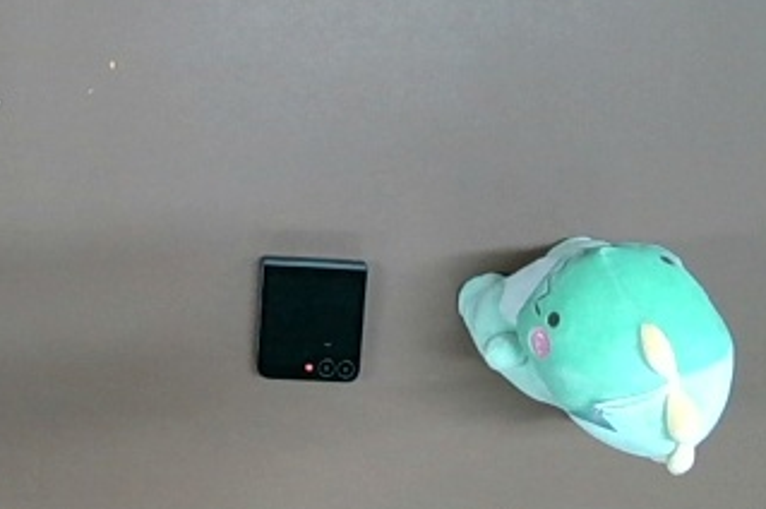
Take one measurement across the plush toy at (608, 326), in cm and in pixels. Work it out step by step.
Physical span ≈ 10.0 cm
Edges: (557, 408), (659, 247)
Span in the image = √((659 - 557)² + (408 - 247)²) = 191 px
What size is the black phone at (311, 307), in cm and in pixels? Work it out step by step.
Physical span ≈ 8.2 cm
Edges: (310, 377), (313, 260)
Span in the image = √((313 - 310)² + (377 - 260)²) = 117 px
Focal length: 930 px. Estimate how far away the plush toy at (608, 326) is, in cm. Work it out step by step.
Distance from the camera = focal length × physical span / span in the image = 930 × 10.0 / 191 = 48.7 cm
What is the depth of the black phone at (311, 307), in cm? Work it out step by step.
Distance from the camera = focal length × physical span / span in the image = 930 × 8.2 / 117 = 65.2 cm
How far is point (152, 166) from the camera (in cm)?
62.8
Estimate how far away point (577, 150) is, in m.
0.629
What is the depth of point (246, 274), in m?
0.638
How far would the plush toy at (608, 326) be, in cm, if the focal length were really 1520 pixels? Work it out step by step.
Distance from the camera = focal length × physical span / span in the image = 1520 × 10.0 / 191 = 79.6 cm
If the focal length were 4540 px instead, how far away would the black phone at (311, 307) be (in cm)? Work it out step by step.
Distance from the camera = focal length × physical span / span in the image = 4540 × 8.2 / 117 = 318.2 cm
